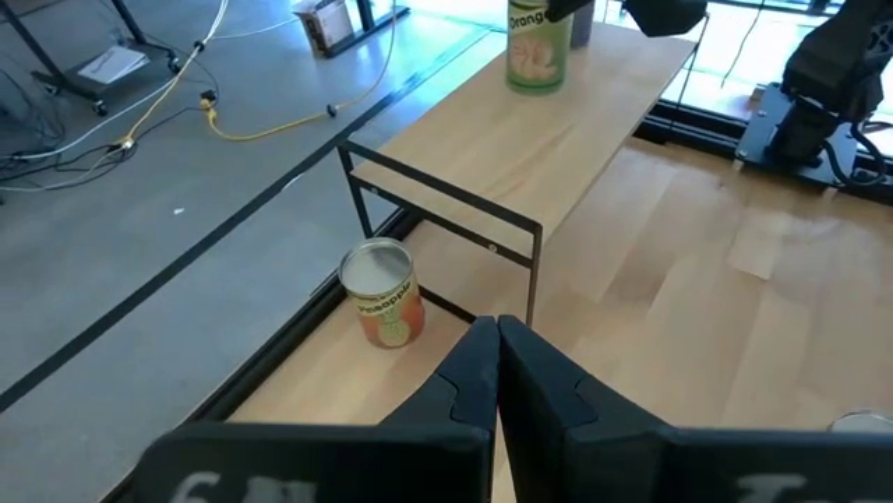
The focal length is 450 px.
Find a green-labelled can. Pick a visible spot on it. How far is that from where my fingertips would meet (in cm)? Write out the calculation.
Where the fingertips would meet: at (492, 334), depth ≈ 11.0 cm
Green-labelled can: at (537, 35), depth ≈ 46.0 cm
Forward = object depth − fingertip depth = 46.0 − 11.0 = 35.0 cm
Right of the fingertips ≈ 7.9 cm
Down from the fingertips ≈ -24.4 cm
Distance = √(forward² + right² + down²) = √(35.0² + 7.9² + (-24.4)²) = 43.4 cm
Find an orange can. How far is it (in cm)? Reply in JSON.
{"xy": [377, 273], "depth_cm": 41.4}
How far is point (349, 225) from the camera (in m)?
1.773
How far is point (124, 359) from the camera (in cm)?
145.2
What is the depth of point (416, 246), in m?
0.561
